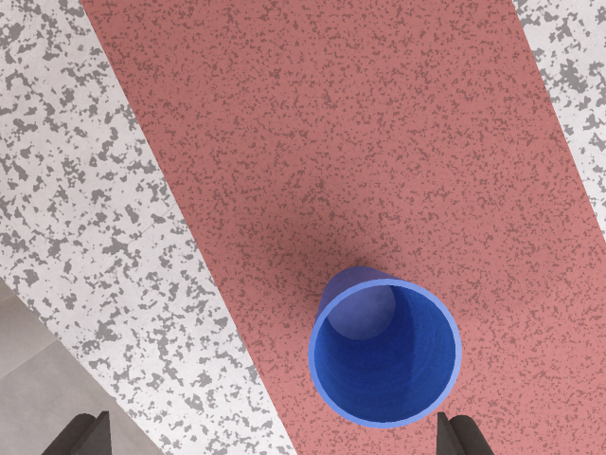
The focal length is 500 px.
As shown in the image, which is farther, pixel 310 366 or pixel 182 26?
pixel 182 26

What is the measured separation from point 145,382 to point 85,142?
0.539 ft

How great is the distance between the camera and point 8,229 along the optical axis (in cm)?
33.0

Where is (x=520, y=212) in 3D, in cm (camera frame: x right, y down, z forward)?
(14.4, -1.0, 33.4)

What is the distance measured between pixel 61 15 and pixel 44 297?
0.18m

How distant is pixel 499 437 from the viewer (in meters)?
0.35

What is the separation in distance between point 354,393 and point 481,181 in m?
0.16

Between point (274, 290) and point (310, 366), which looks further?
point (274, 290)

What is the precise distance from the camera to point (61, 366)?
891 millimetres

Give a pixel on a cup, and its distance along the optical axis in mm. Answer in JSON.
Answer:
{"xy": [383, 349], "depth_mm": 318}

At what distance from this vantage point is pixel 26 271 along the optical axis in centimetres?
33.3

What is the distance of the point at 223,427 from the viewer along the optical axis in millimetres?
347

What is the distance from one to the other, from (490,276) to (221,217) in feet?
0.60

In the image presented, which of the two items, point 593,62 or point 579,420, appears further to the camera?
point 579,420

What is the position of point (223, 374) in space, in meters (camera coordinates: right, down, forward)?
(-0.054, 0.100, 0.343)

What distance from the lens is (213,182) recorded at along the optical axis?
0.33m

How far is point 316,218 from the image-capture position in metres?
0.33

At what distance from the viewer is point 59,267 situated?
33.3cm
